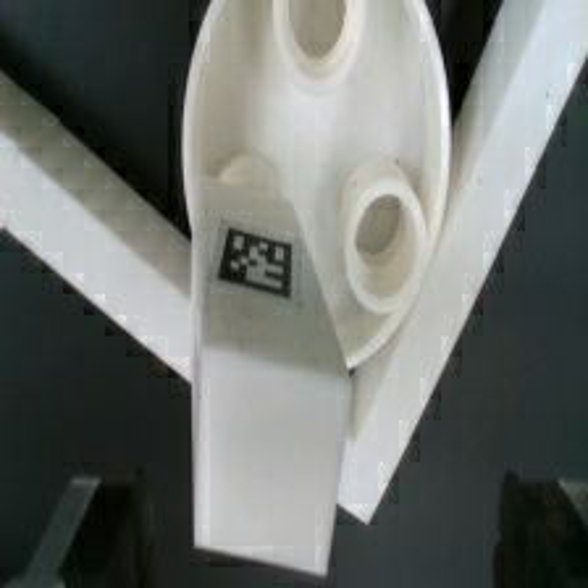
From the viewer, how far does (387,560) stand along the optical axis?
0.239m

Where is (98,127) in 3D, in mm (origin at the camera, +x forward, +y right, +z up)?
(185, -89, 40)

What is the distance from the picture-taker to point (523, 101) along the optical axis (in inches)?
5.95

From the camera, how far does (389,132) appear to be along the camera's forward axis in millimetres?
175

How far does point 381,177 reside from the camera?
0.161 m

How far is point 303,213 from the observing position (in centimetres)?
18.3

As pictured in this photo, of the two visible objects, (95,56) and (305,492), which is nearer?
(305,492)

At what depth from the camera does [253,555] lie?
0.358 feet

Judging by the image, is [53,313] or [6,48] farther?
[53,313]

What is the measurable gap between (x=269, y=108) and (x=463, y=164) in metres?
0.080

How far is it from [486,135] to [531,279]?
68 millimetres

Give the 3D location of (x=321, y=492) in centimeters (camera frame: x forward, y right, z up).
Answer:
(10.4, 0.6, -2.9)

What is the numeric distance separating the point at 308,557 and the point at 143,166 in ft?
0.424

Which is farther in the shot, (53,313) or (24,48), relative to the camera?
(53,313)

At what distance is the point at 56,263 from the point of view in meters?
0.166

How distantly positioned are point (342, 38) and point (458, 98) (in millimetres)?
56

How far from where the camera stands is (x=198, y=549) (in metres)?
0.238

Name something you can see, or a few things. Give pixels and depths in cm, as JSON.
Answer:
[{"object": "mounted leg", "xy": [263, 421], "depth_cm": 9.9}, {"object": "seat", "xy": [316, 119], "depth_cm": 17.5}]
